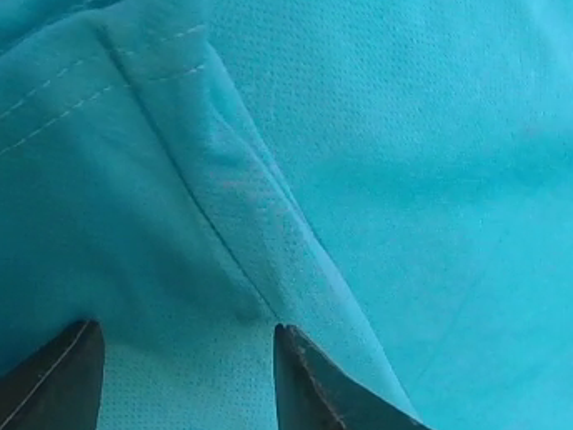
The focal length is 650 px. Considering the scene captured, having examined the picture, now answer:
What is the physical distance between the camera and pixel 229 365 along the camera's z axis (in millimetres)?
165

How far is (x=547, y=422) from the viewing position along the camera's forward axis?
0.242 meters

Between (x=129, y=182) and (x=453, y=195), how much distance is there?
0.096 metres

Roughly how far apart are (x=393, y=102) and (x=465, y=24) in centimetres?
2.8

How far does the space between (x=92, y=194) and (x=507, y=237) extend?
13.0 cm

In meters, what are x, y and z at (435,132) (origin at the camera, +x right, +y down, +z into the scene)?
(0.039, -0.022, 0.176)

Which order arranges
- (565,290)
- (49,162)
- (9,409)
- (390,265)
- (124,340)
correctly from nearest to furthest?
1. (9,409)
2. (49,162)
3. (124,340)
4. (390,265)
5. (565,290)

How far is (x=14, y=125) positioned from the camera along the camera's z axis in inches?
4.86

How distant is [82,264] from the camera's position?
139mm

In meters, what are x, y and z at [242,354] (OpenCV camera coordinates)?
(-0.012, 0.036, 0.166)

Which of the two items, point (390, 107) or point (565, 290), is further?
point (565, 290)

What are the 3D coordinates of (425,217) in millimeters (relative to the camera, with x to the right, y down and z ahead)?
(38, 1, 186)

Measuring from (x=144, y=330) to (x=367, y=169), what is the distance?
2.73 inches

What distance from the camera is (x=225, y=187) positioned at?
14.5 cm

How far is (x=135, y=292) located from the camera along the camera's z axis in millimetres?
147

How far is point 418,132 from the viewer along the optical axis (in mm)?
173

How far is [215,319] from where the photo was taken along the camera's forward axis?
0.520 feet

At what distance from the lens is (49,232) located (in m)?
0.133

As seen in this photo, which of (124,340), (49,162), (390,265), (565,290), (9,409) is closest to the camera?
(9,409)

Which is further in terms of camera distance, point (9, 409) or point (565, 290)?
point (565, 290)

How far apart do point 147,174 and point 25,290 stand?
0.036 metres
